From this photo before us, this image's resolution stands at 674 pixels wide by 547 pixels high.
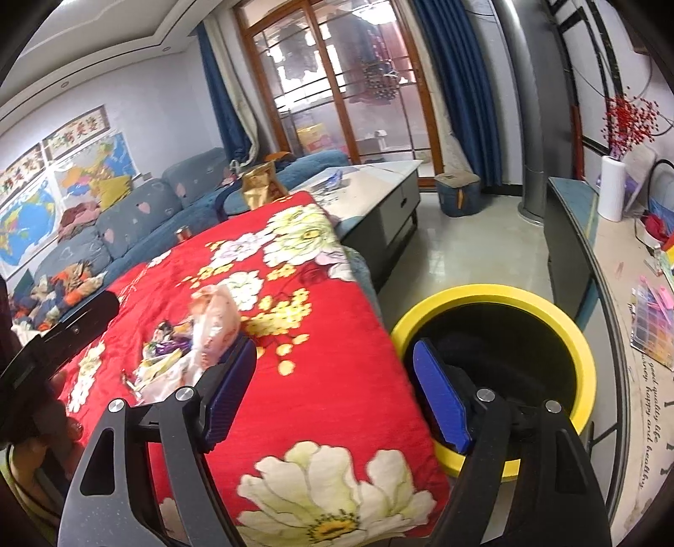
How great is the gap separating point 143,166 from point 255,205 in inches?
92.07

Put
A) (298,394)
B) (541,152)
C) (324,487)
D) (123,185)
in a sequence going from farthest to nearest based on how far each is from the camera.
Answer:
(123,185)
(541,152)
(298,394)
(324,487)

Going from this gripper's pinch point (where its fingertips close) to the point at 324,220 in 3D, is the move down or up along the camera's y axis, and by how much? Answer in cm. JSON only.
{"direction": "up", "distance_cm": 14.9}

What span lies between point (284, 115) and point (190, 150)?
4.281 ft

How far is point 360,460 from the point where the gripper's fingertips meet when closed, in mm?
97

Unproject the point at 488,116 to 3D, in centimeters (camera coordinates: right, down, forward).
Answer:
(103.3, -107.9, 127.0)

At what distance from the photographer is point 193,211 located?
79.72 inches

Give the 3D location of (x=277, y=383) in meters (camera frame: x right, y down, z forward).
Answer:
(-0.054, 0.102, 0.225)

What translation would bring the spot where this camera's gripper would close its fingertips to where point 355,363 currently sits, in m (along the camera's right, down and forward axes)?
(0.017, 0.042, 0.096)

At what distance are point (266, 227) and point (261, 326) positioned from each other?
34.2 centimetres

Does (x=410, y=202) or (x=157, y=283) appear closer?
(x=157, y=283)

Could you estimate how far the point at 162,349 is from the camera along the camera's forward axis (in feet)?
0.89

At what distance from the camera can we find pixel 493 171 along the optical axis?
1499 millimetres

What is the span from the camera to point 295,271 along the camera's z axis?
1.221 ft

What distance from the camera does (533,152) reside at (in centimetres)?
104.0

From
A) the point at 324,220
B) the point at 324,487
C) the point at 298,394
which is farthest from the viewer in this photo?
the point at 324,220

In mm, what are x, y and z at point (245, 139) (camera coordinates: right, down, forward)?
(-920, -1411, 2273)

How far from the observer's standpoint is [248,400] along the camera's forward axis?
216 millimetres

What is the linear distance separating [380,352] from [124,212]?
2.74m

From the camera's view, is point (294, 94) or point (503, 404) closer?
point (503, 404)

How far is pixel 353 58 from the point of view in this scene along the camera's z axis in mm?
1706

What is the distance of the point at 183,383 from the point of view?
0.651 ft

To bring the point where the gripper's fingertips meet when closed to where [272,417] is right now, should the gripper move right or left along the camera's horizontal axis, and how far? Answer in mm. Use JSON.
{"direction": "left", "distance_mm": 54}

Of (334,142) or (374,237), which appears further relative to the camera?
(334,142)

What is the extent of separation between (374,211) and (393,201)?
0.22m

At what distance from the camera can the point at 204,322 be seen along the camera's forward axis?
245 millimetres

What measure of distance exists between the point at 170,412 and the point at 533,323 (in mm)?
398
